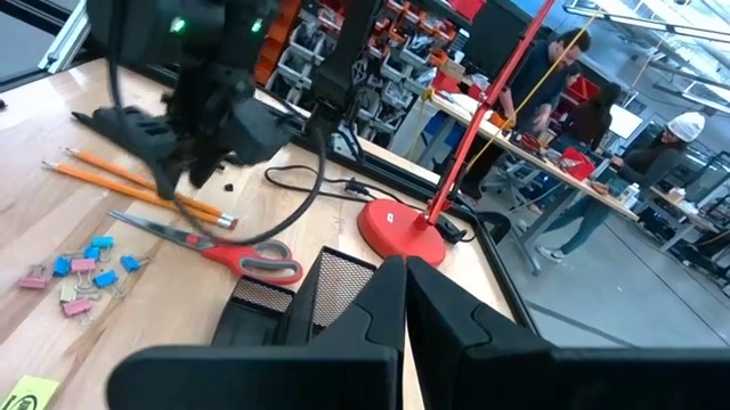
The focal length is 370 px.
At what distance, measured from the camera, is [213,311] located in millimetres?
329

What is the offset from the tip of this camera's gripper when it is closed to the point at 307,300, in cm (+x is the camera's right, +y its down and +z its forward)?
(-5.7, 5.5, 18.1)

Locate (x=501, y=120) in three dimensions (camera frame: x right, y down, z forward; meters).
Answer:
(0.916, -0.589, 2.498)

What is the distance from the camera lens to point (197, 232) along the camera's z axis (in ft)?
1.278

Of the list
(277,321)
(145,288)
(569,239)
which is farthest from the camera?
(569,239)

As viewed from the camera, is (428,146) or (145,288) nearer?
(145,288)

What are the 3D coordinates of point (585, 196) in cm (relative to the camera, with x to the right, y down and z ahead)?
(183.8, -8.5, 306.6)

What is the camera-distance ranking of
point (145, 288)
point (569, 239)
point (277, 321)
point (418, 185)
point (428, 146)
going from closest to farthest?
point (145, 288) → point (277, 321) → point (418, 185) → point (428, 146) → point (569, 239)

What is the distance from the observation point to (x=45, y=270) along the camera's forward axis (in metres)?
0.283

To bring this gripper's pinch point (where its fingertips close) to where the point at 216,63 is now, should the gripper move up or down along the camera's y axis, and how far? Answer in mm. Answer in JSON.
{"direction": "up", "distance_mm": 139}

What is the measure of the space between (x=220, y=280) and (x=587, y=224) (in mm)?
3439

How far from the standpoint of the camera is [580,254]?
368.0 cm

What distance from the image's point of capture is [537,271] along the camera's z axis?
9.208 ft

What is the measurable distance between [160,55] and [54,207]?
0.195m

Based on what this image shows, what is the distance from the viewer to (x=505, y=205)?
3.535 m

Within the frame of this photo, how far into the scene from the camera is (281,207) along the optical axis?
0.497 metres

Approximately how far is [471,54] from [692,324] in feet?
11.648

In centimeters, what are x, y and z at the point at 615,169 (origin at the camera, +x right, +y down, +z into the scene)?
(179.7, -27.1, 263.5)

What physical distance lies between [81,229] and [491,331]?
383 millimetres

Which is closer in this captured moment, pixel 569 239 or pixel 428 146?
pixel 428 146

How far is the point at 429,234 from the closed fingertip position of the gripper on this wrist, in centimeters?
48.5

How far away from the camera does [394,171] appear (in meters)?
0.756

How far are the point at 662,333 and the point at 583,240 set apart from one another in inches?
39.89

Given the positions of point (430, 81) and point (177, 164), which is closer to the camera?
point (177, 164)

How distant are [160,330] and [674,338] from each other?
4.203m

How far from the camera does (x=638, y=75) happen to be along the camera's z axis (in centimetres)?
449.5

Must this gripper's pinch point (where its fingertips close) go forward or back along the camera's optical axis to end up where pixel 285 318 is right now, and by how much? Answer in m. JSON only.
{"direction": "forward", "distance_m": 0.228}
